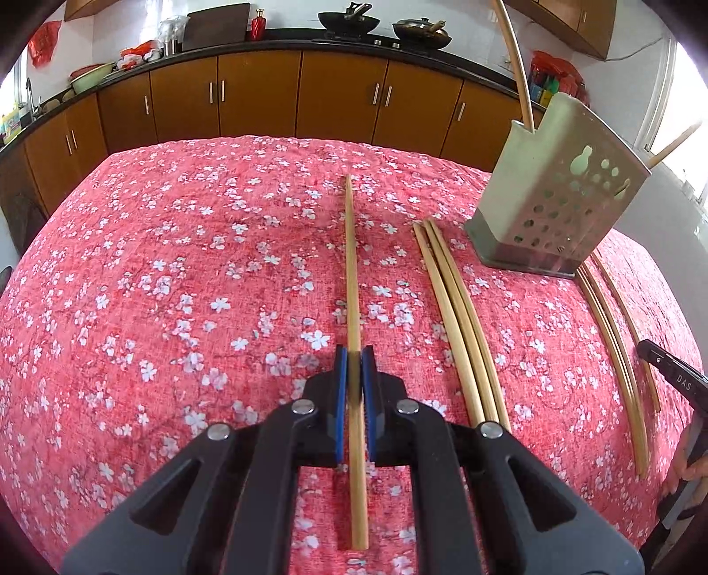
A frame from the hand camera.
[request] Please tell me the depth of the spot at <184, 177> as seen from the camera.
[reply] 0.212 metres
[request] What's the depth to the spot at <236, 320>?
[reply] 0.134 metres
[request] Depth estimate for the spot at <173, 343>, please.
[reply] 0.118 metres
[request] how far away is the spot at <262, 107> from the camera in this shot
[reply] 1.006 metres
